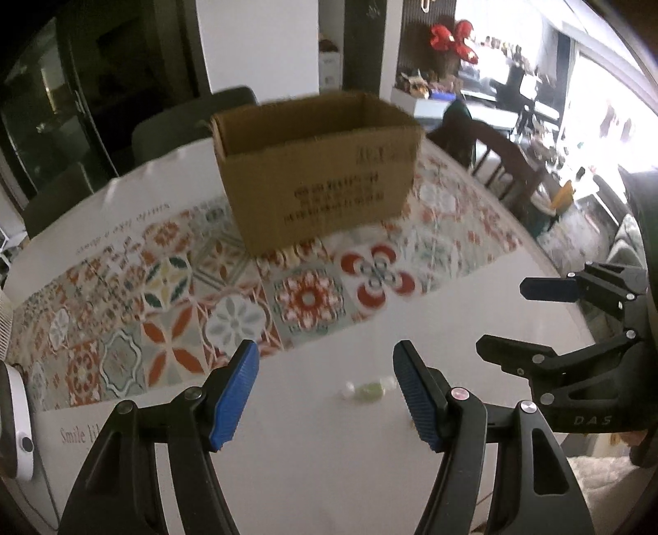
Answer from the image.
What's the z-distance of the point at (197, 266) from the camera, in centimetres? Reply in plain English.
The estimated depth of the point at (197, 266) from the camera is 31.2 cm.

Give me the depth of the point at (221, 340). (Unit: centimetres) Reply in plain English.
Seen from the camera, the point at (221, 340) lies at a depth of 25.8 cm.

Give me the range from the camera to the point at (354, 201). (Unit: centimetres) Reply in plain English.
The point at (354, 201) is at a depth of 29.5 cm.

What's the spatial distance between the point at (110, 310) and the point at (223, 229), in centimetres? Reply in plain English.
Taking depth into account, the point at (110, 310) and the point at (223, 229) are 21.9 cm apart.

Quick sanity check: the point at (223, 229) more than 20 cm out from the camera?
yes

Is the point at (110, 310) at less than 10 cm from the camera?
no

